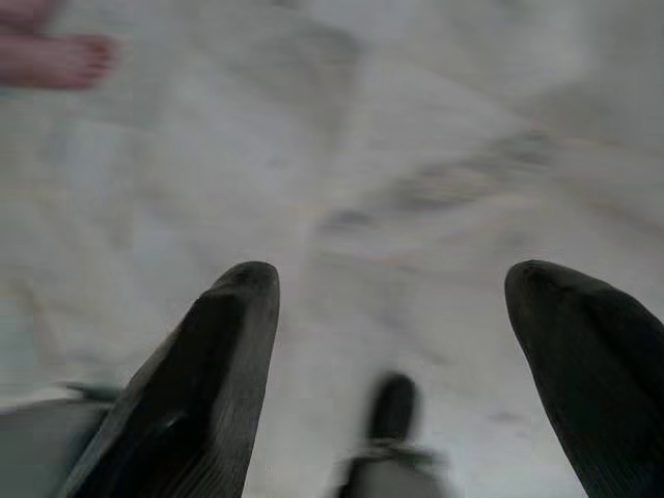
> If I'm looking through this camera, how far away is pixel (x=302, y=57) (centimeters)? Tell me briefly.
The camera is 79.8 centimetres from pixel (x=302, y=57).
> If I'm looking through this camera, how far away is pixel (x=494, y=16) (centimeters)? Tell me briefly.
The camera is 80.7 centimetres from pixel (x=494, y=16).
> If I'm looking through this camera, how far away is pixel (x=223, y=349) (centimeters)? Tell me briefly.
The camera is 6.2 centimetres from pixel (x=223, y=349).
